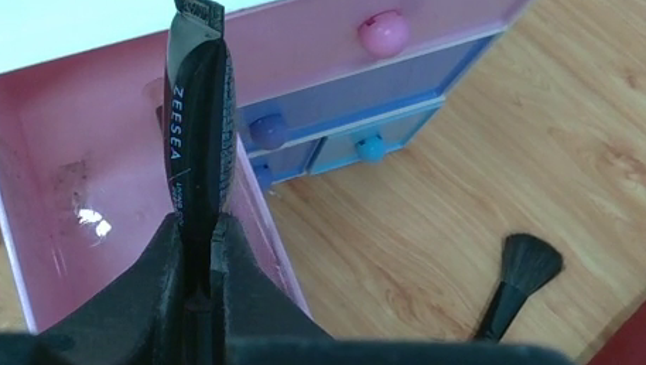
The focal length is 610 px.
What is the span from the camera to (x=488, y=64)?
0.479 metres

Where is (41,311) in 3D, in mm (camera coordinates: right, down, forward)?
(-80, 37, 165)

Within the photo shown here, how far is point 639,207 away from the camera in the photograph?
467mm

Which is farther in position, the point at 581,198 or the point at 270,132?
the point at 581,198

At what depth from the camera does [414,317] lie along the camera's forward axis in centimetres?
41.6

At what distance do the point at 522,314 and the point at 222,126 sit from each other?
0.354 m

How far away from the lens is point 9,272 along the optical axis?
0.374 metres

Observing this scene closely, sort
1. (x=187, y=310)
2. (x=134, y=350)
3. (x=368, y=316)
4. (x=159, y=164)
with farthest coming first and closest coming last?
(x=368, y=316) → (x=159, y=164) → (x=187, y=310) → (x=134, y=350)

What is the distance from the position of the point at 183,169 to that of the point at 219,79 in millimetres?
21

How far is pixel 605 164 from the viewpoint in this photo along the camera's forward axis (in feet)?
1.549

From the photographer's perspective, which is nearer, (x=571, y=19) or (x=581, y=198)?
(x=581, y=198)

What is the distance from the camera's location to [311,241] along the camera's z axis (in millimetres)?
417

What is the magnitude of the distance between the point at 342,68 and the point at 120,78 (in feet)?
0.314

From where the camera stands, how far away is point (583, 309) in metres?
0.438

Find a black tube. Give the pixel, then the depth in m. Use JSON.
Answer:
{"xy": [195, 126], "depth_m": 0.121}

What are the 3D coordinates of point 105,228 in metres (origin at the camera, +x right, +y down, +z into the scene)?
(-0.086, 0.018, 0.230)

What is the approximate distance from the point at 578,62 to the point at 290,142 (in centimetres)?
26.9

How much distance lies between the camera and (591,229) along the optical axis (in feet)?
1.496
